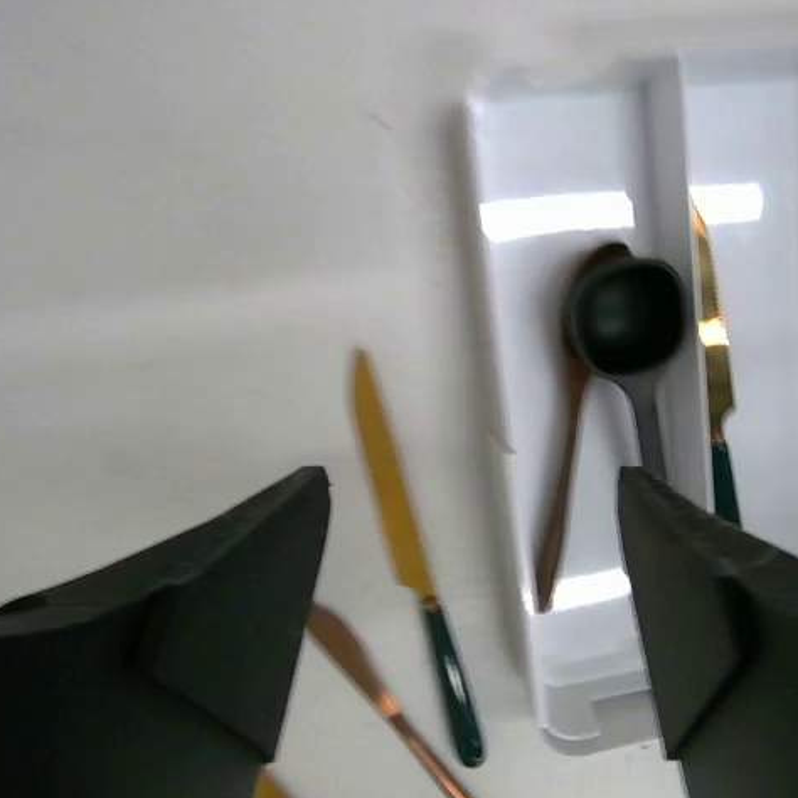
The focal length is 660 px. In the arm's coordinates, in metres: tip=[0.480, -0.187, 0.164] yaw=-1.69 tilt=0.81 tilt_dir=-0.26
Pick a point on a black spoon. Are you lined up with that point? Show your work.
Black spoon: pixel (627, 305)
Where the gripper would land if lowered straight down: (436, 418)
Offset right in the picture ≈ 0.071 m
Offset up in the picture ≈ 0.046 m
Picture right, in the arm's axes = (cos(yaw), sin(yaw)) = (cos(-1.69), sin(-1.69)) = (-0.119, -0.993)
Picture up, in the arm's axes = (-sin(yaw), cos(yaw)) = (0.993, -0.119)
Move = offset right × picture right + offset up × picture up = 0.071 × (-0.119, -0.993) + 0.046 × (0.993, -0.119) = (0.037, -0.076) m
Goal = tip + move = (0.480, -0.187) + (0.037, -0.076) = (0.517, -0.263) m
Length of the move = √(0.037² + (-0.076)²) = 0.085 m
Lined up (within 0.02 m)? 0.085 ≥ 0.02, so no
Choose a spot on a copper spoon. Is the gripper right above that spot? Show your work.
Copper spoon: pixel (327, 627)
Where the gripper would land if lowered straight down: (436, 418)
Offset right in the picture ≈ -0.049 m
Offset up in the picture ≈ -0.093 m
Picture right, in the arm's axes = (cos(yaw), sin(yaw)) = (cos(-1.69), sin(-1.69)) = (-0.119, -0.993)
Picture up, in the arm's axes = (-sin(yaw), cos(yaw)) = (0.993, -0.119)
Move = offset right × picture right + offset up × picture up = -0.049 × (-0.119, -0.993) + (-0.093) × (0.993, -0.119) = (-0.087, 0.060) m
Goal = tip + move = (0.480, -0.187) + (-0.087, 0.060) = (0.393, -0.127) m
Length of the move = √((-0.087)² + 0.060²) = 0.106 m
Lined up (within 0.02 m)? 0.106 ≥ 0.02, so no
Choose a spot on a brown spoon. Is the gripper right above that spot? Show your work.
Brown spoon: pixel (547, 566)
Where the gripper would land if lowered straight down: (436, 418)
Offset right in the picture ≈ 0.047 m
Offset up in the picture ≈ -0.067 m
Picture right, in the arm's axes = (cos(yaw), sin(yaw)) = (cos(-1.69), sin(-1.69)) = (-0.119, -0.993)
Picture up, in the arm's axes = (-sin(yaw), cos(yaw)) = (0.993, -0.119)
Move = offset right × picture right + offset up × picture up = 0.047 × (-0.119, -0.993) + (-0.067) × (0.993, -0.119) = (-0.072, -0.039) m
Goal = tip + move = (0.480, -0.187) + (-0.072, -0.039) = (0.408, -0.226) m
Length of the move = √((-0.072)² + (-0.039)²) = 0.082 m
Lined up (within 0.02 m)? 0.082 ≥ 0.02, so no
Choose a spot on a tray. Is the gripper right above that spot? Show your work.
Tray: pixel (787, 142)
Where the gripper would land if lowered straight down: (436, 418)
Offset right in the picture ≈ 0.149 m
Offset up in the picture ≈ 0.117 m
Picture right, in the arm's axes = (cos(yaw), sin(yaw)) = (cos(-1.69), sin(-1.69)) = (-0.119, -0.993)
Picture up, in the arm's axes = (-sin(yaw), cos(yaw)) = (0.993, -0.119)
Move = offset right × picture right + offset up × picture up = 0.149 × (-0.119, -0.993) + 0.117 × (0.993, -0.119) = (0.098, -0.162) m
Goal = tip + move = (0.480, -0.187) + (0.098, -0.162) = (0.578, -0.349) m
Length of the move = √(0.098² + (-0.162)²) = 0.189 m
Lined up (within 0.02 m)? 0.189 ≥ 0.02, so no
